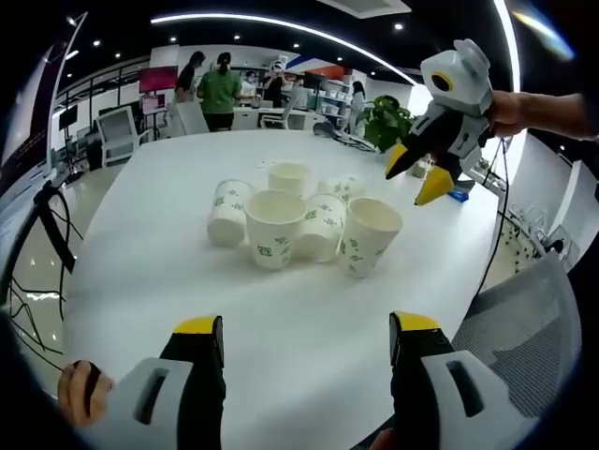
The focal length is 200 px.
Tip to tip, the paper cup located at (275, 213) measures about 9.5 centimetres.
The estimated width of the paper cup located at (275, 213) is 5.8 centimetres.
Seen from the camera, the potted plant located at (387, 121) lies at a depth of 69.1 centimetres.
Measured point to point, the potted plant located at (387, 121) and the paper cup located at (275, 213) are 72.1 centimetres apart.
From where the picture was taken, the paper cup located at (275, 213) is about 24.3 centimetres away.
